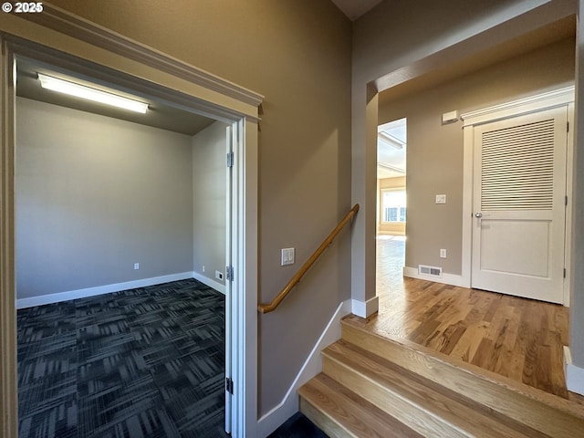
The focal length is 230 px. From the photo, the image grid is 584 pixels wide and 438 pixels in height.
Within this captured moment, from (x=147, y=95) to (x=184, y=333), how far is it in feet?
8.52

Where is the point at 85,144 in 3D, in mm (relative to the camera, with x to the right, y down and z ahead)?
(-3379, -1216, 3684)

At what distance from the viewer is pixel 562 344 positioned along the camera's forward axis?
5.61 ft

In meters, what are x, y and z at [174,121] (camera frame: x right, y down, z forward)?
(-2.12, -1.76, 4.07)

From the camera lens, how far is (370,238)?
2117 millimetres

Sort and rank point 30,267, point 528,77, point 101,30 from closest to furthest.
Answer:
point 101,30 < point 528,77 < point 30,267

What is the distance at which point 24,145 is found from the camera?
128 inches

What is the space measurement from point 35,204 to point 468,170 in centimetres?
620

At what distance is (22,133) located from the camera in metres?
3.25

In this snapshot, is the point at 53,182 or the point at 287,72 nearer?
the point at 287,72

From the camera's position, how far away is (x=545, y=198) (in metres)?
2.54

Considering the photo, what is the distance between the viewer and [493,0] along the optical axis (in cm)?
137

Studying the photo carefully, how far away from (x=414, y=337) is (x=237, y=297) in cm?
141

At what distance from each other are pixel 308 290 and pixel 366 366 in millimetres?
693

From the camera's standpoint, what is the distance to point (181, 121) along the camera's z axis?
161 inches

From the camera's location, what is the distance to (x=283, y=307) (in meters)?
1.62

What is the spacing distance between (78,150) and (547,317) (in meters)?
6.42

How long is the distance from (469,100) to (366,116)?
2.02 metres

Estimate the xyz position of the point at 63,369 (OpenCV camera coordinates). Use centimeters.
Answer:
(-206, 135, 203)

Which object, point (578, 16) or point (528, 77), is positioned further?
point (528, 77)

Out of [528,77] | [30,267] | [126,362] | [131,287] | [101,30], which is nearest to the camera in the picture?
[101,30]

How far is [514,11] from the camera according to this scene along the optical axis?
4.28ft

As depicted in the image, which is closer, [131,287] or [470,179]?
[470,179]
